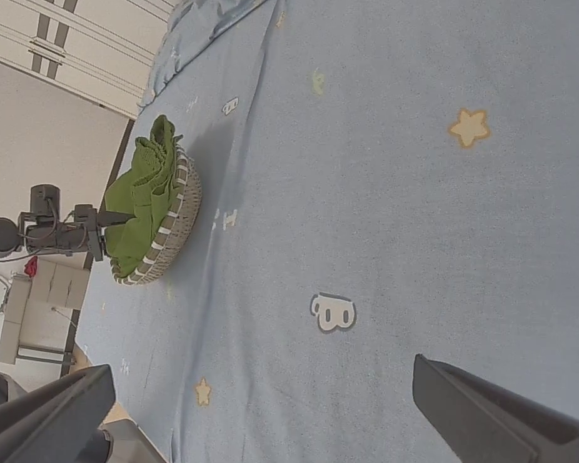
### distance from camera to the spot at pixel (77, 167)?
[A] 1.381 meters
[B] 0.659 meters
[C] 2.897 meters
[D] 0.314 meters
[C]

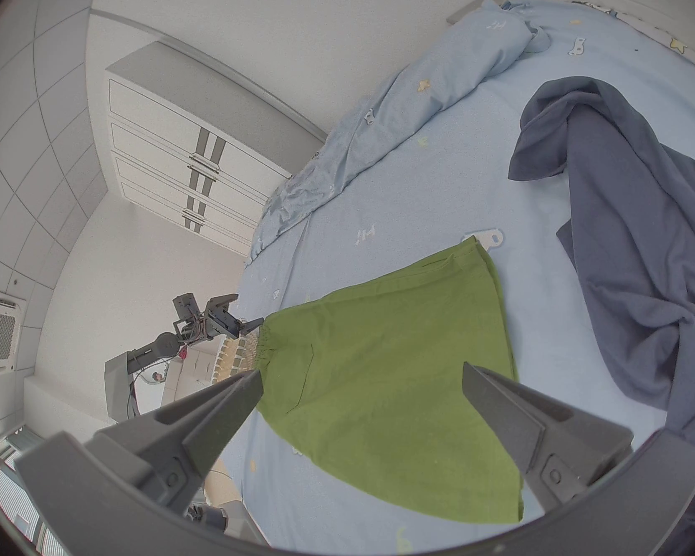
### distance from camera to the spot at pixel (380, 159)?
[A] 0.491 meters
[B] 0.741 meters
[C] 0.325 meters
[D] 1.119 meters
[A]

